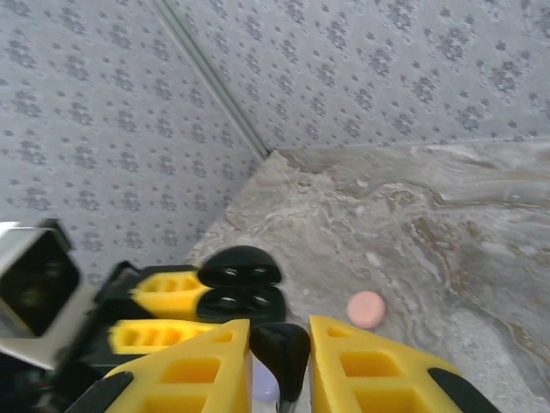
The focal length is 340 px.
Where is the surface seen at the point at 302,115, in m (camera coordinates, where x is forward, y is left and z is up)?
(0.780, -0.060, 0.212)

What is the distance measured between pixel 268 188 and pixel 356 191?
0.24 m

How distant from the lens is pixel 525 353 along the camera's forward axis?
0.32 meters

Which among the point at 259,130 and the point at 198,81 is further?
the point at 259,130

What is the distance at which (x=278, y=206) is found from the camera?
72.2cm

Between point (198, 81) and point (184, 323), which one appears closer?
point (184, 323)

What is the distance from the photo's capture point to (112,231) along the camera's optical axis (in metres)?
0.73

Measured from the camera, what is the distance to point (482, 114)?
52.9 cm

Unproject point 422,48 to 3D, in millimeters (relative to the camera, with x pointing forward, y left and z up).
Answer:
(506, -222, 240)

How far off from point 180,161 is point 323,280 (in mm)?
483

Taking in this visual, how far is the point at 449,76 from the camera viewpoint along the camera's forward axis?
1.684 ft

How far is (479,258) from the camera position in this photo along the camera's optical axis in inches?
16.26

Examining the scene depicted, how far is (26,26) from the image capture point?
1.952 ft

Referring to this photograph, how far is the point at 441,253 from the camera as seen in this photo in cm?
44.6

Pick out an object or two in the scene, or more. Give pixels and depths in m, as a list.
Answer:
- pink disc (366, 309): 0.424 m
- case (242, 301): 0.171 m
- black earbud (283, 354): 0.083 m

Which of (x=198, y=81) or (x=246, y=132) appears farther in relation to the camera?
(x=246, y=132)

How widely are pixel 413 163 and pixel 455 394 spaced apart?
59.0 centimetres
